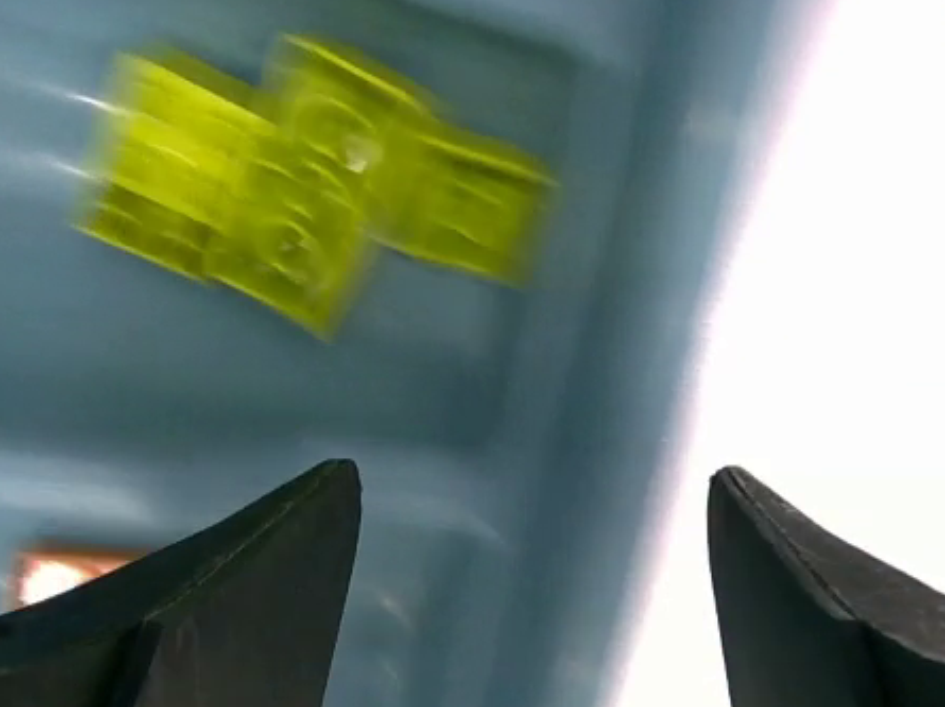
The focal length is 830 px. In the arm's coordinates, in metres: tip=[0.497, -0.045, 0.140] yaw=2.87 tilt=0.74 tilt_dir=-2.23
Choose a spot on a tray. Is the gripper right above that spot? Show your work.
Tray: at (619, 249)
Spot straight below the gripper: (426, 375)
Offset right in the image: about 0.062 m
Offset up in the image: about 0.036 m
Image right, in the arm's axes = (cos(yaw), sin(yaw)) = (cos(2.87), sin(2.87)) = (-0.963, 0.268)
Image up, in the arm's axes = (-sin(yaw), cos(yaw)) = (-0.268, -0.963)
Move = offset right * image right + offset up * image up = 0.062 * (-0.963, 0.268) + 0.036 * (-0.268, -0.963) = (-0.069, -0.018) m
New position = tip + move = (0.497, -0.045) + (-0.069, -0.018) = (0.428, -0.063) m
Distance to move = sqrt((-0.069)^2 + (-0.018)^2) = 0.071 m
Lined up (within 0.02 m)? 0.071 >= 0.02, so no
